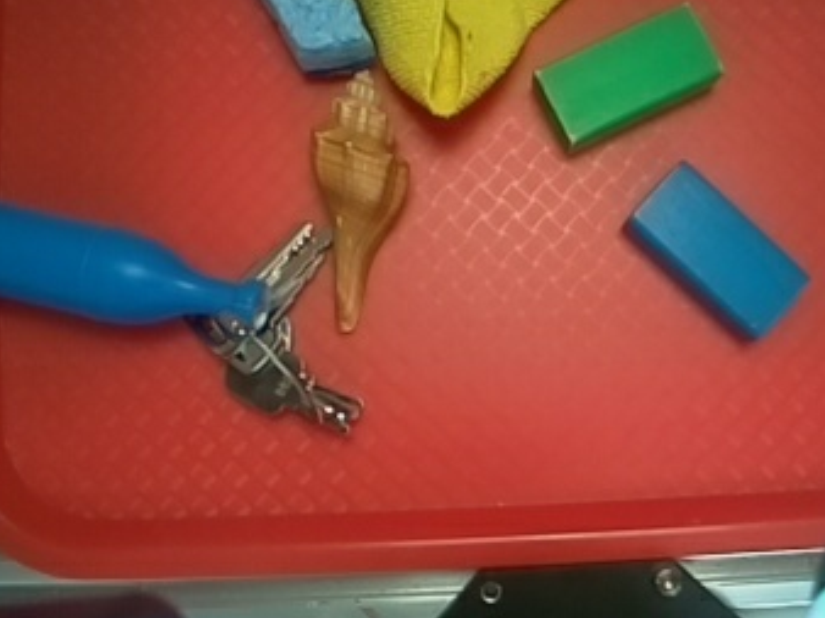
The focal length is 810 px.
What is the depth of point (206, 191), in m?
0.288
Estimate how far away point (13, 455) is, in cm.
28.3
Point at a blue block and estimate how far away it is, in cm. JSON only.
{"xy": [718, 250], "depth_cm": 27.9}
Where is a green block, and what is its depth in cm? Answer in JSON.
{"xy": [626, 76], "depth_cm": 27.4}
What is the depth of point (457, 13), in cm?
26.6
